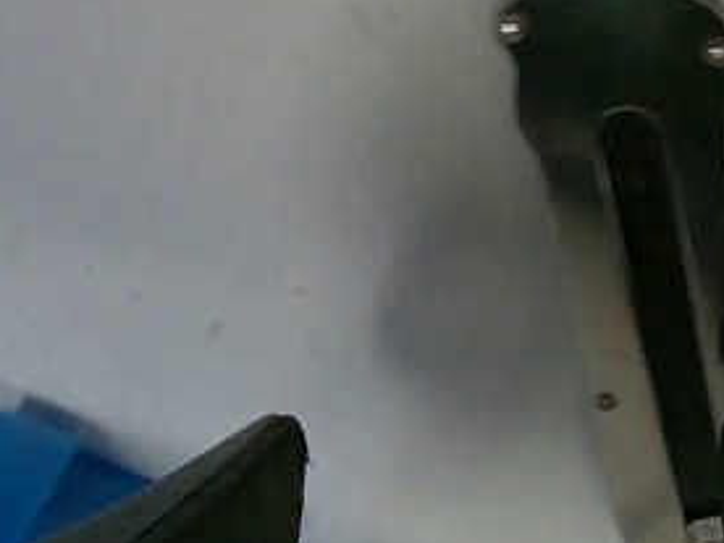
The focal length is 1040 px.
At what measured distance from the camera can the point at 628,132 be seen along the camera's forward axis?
0.434 feet

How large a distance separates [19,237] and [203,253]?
0.102ft

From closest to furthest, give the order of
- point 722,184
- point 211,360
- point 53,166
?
1. point 722,184
2. point 53,166
3. point 211,360

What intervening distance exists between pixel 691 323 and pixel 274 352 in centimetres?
7.2

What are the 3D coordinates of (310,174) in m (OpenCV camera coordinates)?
(-0.007, -0.014, 0.154)

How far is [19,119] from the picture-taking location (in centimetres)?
16.1

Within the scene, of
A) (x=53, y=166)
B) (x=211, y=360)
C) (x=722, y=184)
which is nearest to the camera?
(x=722, y=184)

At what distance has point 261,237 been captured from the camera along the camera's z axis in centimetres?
16.5

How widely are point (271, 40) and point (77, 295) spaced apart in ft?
0.221

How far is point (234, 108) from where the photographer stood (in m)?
0.150

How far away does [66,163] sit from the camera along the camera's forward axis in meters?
0.165

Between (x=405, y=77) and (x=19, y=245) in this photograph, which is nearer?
(x=405, y=77)

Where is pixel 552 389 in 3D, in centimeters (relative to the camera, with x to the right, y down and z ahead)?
(3.2, 2.0, 17.3)

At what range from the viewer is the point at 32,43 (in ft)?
0.495

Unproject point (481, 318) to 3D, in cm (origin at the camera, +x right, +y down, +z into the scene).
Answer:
(1.9, 0.8, 16.6)

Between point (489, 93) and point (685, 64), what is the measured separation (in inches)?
1.04

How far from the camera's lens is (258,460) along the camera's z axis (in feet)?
0.417

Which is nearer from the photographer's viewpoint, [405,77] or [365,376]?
[405,77]

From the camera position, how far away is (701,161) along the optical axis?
132 mm

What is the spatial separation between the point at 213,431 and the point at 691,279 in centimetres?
10.0

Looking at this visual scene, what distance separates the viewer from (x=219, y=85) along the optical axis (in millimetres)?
147

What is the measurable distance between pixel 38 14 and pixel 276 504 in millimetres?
72

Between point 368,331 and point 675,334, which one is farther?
point 368,331
